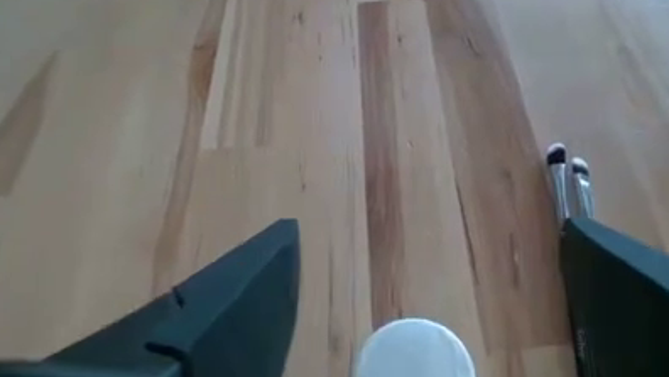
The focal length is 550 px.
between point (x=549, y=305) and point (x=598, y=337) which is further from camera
Point (x=549, y=305).

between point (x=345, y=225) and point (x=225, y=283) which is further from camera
Point (x=345, y=225).

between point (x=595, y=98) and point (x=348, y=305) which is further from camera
Point (x=595, y=98).

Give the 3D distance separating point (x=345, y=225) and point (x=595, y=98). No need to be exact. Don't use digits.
Fifteen centimetres.

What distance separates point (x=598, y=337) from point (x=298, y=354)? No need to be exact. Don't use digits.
Sixteen centimetres.

